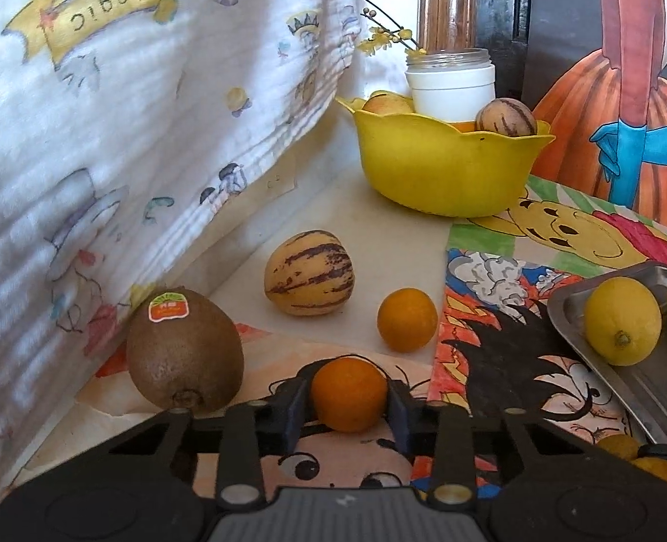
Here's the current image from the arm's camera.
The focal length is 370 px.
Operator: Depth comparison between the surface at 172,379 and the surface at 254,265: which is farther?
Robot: the surface at 254,265
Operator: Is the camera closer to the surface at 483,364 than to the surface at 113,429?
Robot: no
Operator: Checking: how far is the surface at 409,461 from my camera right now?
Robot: about 0.13 m
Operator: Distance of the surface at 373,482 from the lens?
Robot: about 0.13 m
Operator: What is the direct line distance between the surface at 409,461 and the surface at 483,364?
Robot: about 0.07 m
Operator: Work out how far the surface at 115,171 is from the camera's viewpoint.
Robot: about 0.10 m
